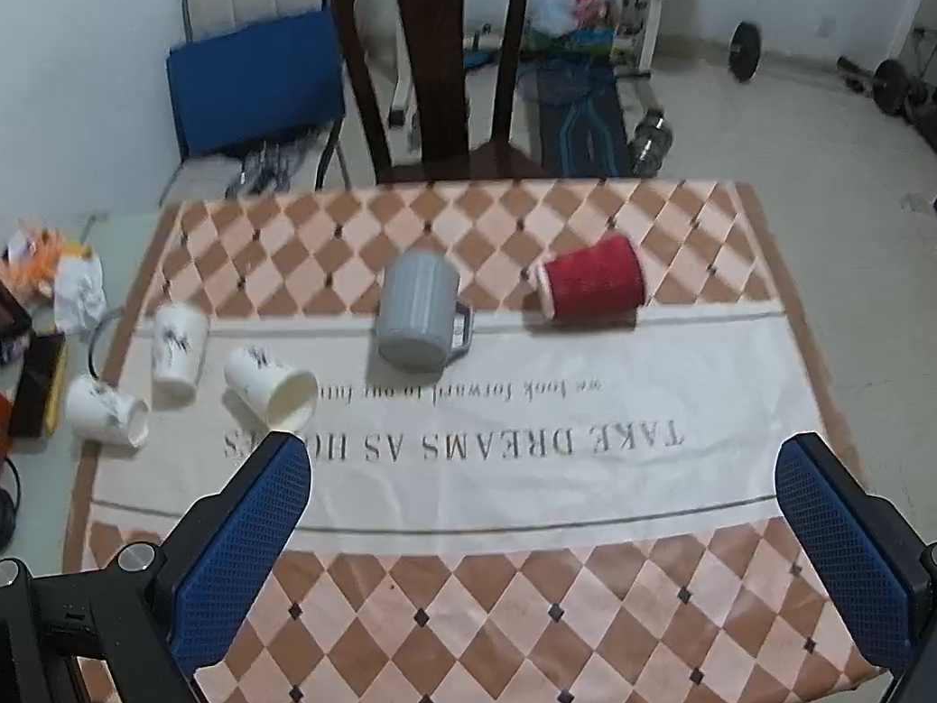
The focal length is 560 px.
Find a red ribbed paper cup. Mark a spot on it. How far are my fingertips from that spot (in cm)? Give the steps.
Where the fingertips would meet: pixel (546, 431), depth ≈ 12.9 cm
Red ribbed paper cup: pixel (595, 276), depth ≈ 62.3 cm
Forward = object depth - fingertip depth = 62.3 - 12.9 = 49.4 cm
Right of the fingertips ≈ 5.9 cm
Down from the fingertips ≈ -3.8 cm
Straight-line distance = √(forward² + right² + down²) = √(49.4² + 5.9² + (-3.8)²) = 49.9 cm
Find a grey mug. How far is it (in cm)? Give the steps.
Position in the image: (419, 321)
Edges: (418, 373), (431, 250)
Apparent size = √((431 - 418)² + (373 - 250)²) = 124 px
Physical size ≈ 13.8 cm
Depth = focal length × physical size / apparent size = 560 × 13.8 / 124 = 62.3 cm
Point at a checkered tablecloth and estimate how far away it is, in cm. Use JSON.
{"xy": [476, 622], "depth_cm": 44.8}
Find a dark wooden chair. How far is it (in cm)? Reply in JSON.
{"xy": [432, 53], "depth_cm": 113.8}
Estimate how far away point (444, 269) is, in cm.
61.3
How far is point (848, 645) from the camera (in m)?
0.426
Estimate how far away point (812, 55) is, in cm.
256.8
